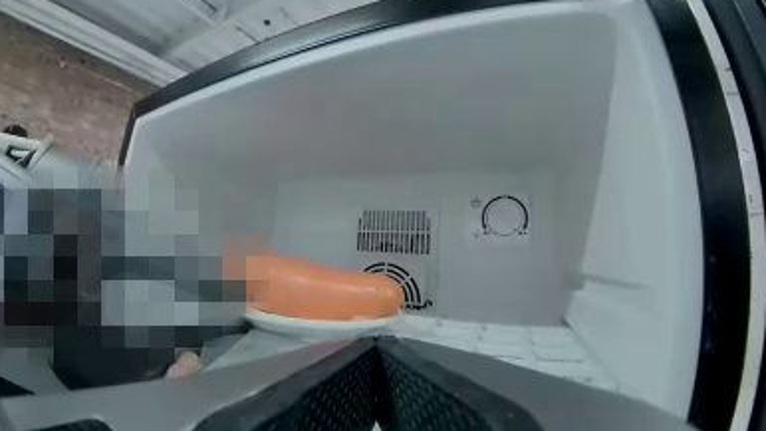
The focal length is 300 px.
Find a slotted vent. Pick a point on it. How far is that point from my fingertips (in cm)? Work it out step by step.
Where the fingertips would meet: at (359, 332), depth ≈ 10.7 cm
Slotted vent: at (387, 231), depth ≈ 33.2 cm
Forward = object depth - fingertip depth = 33.2 - 10.7 = 22.5 cm
Right of the fingertips ≈ 1.8 cm
Down from the fingertips ≈ -0.8 cm
Distance = √(forward² + right² + down²) = √(22.5² + 1.8² + (-0.8)²) = 22.6 cm
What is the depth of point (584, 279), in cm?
16.3
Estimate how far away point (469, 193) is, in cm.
30.2
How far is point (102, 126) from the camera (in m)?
1.994
